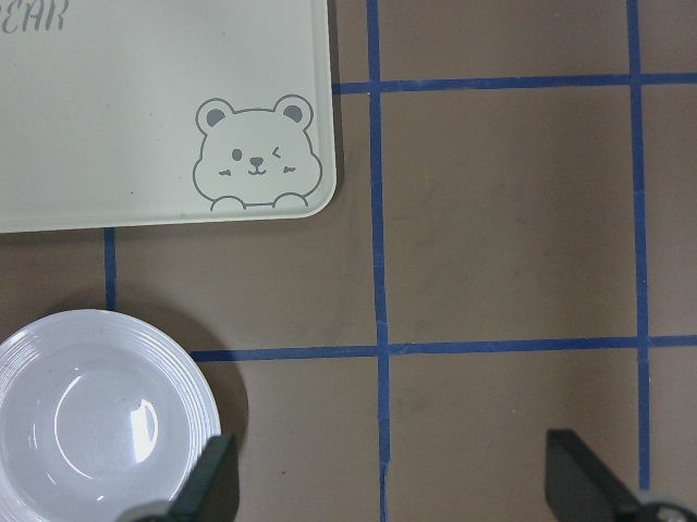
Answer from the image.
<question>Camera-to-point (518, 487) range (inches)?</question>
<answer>~18.5 inches</answer>
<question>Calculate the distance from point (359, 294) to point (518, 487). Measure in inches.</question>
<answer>~9.2 inches</answer>
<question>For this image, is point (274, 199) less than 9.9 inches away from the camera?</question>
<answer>no</answer>
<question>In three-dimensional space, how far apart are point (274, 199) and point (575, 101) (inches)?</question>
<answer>~11.3 inches</answer>
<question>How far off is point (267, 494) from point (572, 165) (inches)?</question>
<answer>~16.2 inches</answer>
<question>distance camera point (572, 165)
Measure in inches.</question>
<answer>~18.1 inches</answer>
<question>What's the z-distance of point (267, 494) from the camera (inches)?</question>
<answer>~18.4 inches</answer>
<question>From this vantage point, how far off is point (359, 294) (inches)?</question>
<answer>~18.3 inches</answer>
